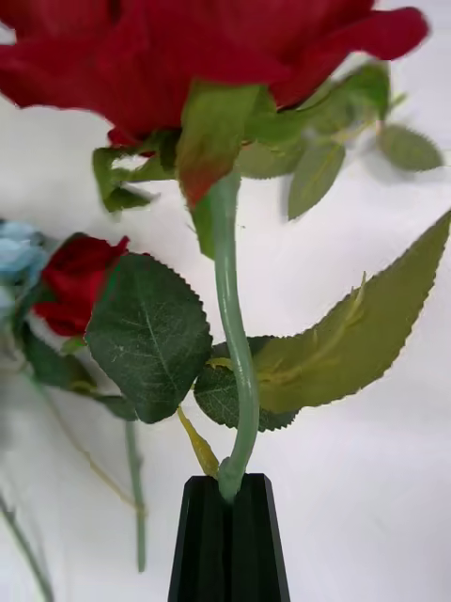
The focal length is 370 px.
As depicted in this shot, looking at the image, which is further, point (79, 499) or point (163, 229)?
point (79, 499)

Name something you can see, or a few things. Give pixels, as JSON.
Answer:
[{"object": "red rose", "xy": [189, 56]}]

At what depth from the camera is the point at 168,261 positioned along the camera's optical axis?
0.303 metres

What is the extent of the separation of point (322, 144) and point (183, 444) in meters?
0.268

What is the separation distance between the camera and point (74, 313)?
250 millimetres

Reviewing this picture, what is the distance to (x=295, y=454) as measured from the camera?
0.306 meters

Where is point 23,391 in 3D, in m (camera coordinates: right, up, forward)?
(-0.186, -0.085, 0.347)

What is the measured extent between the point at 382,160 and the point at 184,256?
16.4cm

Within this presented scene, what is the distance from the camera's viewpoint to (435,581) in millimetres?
300

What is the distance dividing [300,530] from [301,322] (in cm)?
18.3

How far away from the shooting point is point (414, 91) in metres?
0.254

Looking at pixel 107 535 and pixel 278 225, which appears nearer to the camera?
pixel 278 225

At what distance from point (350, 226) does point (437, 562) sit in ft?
0.921

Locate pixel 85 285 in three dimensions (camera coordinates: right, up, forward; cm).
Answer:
(-8.9, 1.1, 24.5)

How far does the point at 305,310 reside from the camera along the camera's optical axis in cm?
28.9

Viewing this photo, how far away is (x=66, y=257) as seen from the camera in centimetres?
26.9

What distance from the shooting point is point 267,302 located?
293 millimetres

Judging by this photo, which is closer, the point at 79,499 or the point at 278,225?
the point at 278,225
